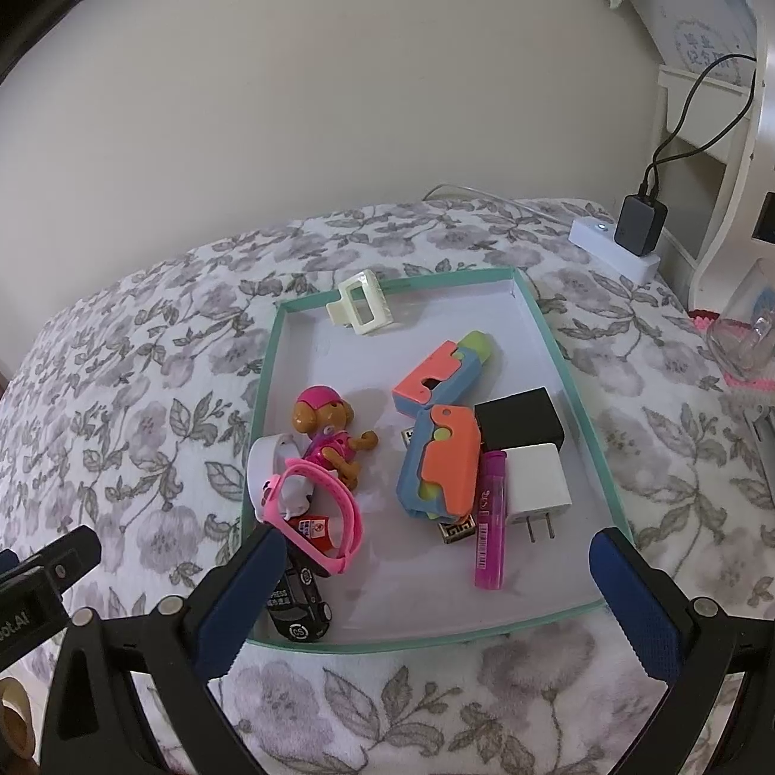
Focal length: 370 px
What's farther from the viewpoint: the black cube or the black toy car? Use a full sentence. For the black cube versus the black toy car, the deeper object is the black cube.
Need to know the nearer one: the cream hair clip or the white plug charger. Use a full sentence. Comparing the cream hair clip with the white plug charger, the nearer to the camera is the white plug charger.
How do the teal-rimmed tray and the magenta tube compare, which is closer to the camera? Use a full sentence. Between the teal-rimmed tray and the magenta tube, the lens is nearest to the magenta tube.
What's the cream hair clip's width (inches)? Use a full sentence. The real width of the cream hair clip is roughly 2.0 in.
